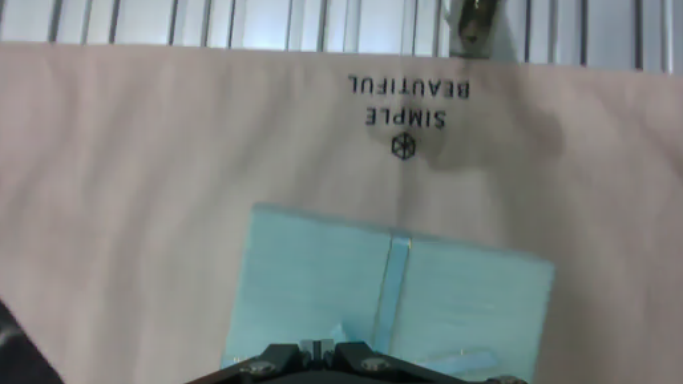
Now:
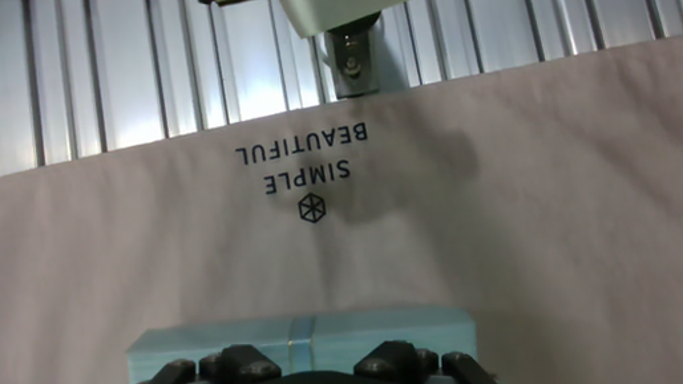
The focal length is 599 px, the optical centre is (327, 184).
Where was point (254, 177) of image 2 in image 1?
[358, 105]
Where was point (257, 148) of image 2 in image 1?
[367, 80]
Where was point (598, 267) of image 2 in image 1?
[645, 265]
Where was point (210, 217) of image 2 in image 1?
[311, 130]
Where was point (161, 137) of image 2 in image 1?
[284, 48]
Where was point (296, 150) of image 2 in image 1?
[402, 92]
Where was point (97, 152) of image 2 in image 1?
[224, 46]
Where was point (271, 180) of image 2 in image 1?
[373, 112]
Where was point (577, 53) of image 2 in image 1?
[672, 70]
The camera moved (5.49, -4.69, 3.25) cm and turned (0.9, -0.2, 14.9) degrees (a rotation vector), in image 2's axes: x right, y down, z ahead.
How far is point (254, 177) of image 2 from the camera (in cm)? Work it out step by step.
Same point in image 1: (358, 105)
Lens distortion: small
Corrected for the turn = (358, 105) rotated by (-0.9, 0.2, -14.9) degrees = (340, 109)
Disparity in x = 340 - 254 = 86 px
Pixels from centre = 340 - 327 = 13 px
Depth = (focal length * move right - pixels from centre * move ahead) / disparity = (599 * 5.49 - 13 * 3.25) / 86 = (3288.51 - 42.25) / 86 = 3246.26 / 86 = 37.7 cm
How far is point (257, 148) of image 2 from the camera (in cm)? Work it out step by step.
Same point in image 1: (367, 80)
Lens distortion: small
Corrected for the turn = (367, 80) rotated by (-0.9, 0.2, -14.9) degrees = (342, 83)
Disparity in x = 342 - 257 = 85 px
Pixels from centre = 342 - 327 = 15 px
Depth = (focal length * move right - pixels from centre * move ahead) / disparity = (599 * 5.49 - 15 * 3.25) / 85 = (3288.51 - 48.75) / 85 = 3239.76 / 85 = 38.1 cm
